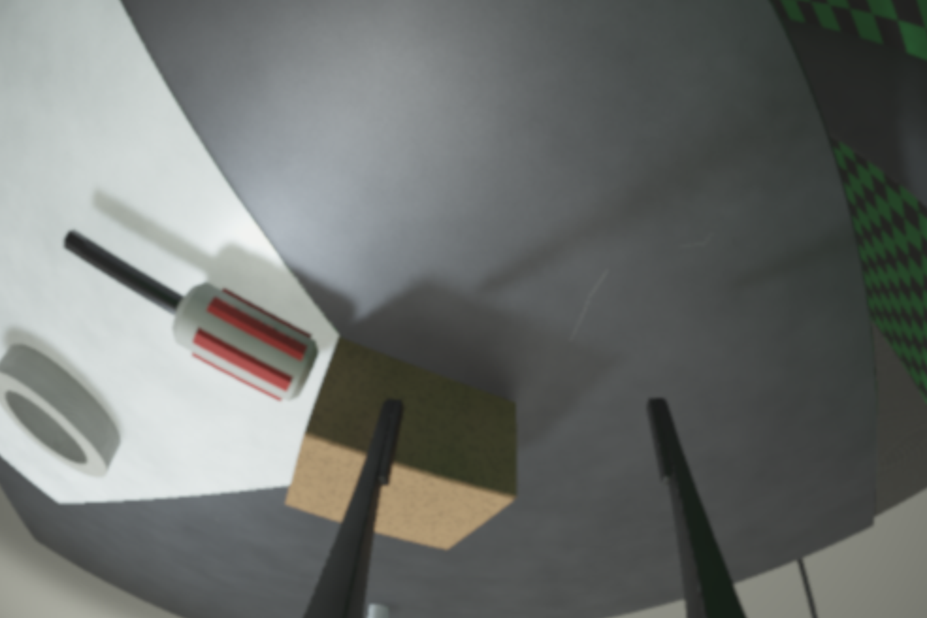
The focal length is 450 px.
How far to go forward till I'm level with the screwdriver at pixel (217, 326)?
about 10 mm
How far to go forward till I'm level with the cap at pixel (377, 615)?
about 10 mm
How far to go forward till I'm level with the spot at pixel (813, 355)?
about 34 mm
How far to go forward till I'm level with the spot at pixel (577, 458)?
about 31 mm
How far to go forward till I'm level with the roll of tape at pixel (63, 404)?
about 8 mm
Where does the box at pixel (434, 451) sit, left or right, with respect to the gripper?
left
